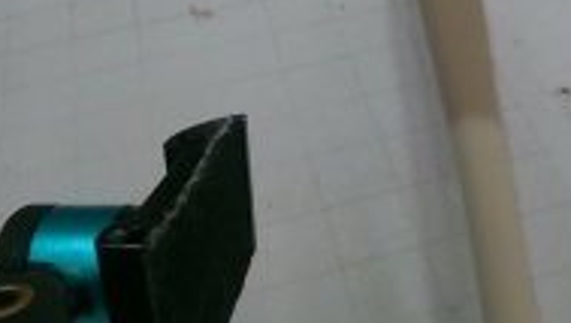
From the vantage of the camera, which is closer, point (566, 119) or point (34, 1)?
point (566, 119)

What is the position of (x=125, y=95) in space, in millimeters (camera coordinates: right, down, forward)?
(-54, -23, 234)

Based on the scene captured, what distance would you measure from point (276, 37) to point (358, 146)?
5.9cm

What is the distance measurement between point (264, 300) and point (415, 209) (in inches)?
1.99

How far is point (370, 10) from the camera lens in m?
0.244

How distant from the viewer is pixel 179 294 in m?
0.077

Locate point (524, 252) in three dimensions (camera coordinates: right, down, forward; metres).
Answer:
(0.064, 0.025, 0.171)

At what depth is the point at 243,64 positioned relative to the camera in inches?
9.28

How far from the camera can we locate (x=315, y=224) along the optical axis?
0.194 meters

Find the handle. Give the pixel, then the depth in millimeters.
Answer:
(481, 149), 186 millimeters

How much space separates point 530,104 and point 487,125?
0.099 ft

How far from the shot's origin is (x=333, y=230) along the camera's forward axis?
19.2 centimetres

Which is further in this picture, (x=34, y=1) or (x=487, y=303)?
(x=34, y=1)

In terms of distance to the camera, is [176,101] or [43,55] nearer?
[176,101]

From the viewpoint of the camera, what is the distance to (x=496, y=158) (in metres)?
0.185

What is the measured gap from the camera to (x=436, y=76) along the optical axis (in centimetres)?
21.0

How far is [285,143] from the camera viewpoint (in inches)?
8.39
